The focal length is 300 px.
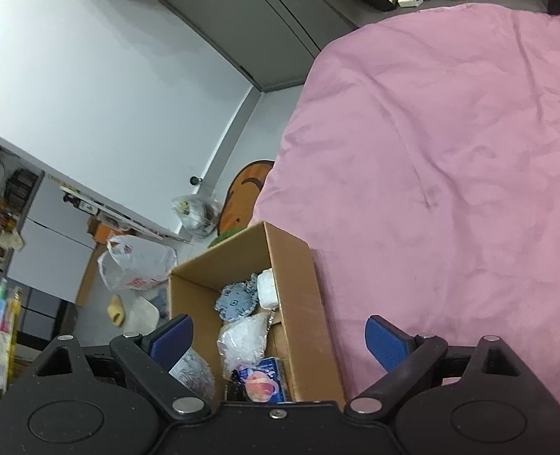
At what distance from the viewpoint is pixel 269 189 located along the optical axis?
0.448 metres

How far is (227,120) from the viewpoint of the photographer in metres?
1.451

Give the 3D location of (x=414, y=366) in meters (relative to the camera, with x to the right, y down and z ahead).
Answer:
(0.036, 0.037, 0.069)

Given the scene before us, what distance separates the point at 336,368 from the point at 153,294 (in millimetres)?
1307

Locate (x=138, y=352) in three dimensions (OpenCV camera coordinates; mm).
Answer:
(-41, 35, 75)

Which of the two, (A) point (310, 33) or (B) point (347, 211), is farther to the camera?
(A) point (310, 33)

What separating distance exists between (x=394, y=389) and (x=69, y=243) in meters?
2.451

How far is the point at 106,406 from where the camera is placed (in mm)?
48

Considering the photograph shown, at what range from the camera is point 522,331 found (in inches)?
7.10

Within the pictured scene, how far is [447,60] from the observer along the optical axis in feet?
1.074

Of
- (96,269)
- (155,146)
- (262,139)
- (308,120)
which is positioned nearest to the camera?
(308,120)

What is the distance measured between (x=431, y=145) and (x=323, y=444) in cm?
33.7

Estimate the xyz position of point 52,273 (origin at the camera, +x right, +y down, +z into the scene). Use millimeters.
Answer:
(-1722, 323, 1797)

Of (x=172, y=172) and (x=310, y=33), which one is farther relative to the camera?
(x=172, y=172)

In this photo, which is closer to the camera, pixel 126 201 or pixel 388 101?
pixel 388 101

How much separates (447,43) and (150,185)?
118.6 centimetres

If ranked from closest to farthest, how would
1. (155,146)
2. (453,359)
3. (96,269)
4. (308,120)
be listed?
(453,359) → (308,120) → (155,146) → (96,269)

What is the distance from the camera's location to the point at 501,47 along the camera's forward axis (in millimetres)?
277

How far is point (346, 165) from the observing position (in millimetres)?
380

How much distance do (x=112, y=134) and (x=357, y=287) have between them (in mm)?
1147

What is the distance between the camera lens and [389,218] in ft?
1.024

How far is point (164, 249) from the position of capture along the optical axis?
1.304 m

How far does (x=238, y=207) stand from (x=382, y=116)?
92.6cm
